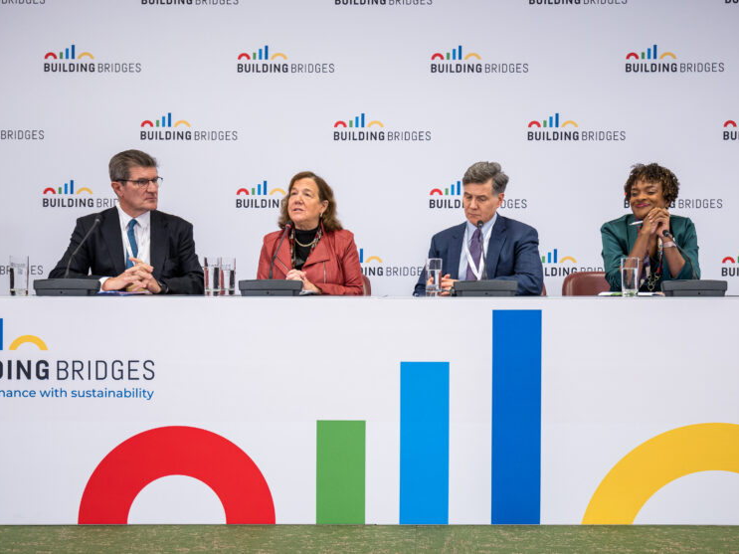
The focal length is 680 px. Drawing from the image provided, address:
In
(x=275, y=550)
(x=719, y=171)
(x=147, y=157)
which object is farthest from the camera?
(x=719, y=171)

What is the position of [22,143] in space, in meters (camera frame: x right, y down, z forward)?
(-2.45, -0.94, 4.83)

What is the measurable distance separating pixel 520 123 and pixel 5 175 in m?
3.66

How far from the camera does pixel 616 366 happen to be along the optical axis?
2402 mm

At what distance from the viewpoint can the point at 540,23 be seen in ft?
15.7

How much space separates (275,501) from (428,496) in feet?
1.78

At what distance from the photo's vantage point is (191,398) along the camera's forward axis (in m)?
2.41

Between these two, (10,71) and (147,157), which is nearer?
(147,157)

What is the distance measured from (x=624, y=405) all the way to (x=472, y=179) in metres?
1.50

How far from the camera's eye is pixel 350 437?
2400 millimetres

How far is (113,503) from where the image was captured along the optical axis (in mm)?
2401

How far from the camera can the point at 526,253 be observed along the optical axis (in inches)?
137

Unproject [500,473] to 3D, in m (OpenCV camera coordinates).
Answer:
(0.46, 0.70, 2.39)

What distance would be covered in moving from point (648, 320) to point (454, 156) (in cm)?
261

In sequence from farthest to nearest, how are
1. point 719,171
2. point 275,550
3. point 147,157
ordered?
point 719,171, point 147,157, point 275,550

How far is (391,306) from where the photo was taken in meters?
2.43

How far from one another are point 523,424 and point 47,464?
1.68m

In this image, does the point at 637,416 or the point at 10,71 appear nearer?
the point at 637,416

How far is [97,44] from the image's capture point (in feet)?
15.8

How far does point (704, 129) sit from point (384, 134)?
226 cm

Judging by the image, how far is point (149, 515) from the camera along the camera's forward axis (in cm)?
241

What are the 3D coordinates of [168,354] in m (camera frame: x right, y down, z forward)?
(-0.71, 0.28, 2.42)

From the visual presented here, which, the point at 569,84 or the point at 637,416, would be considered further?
the point at 569,84
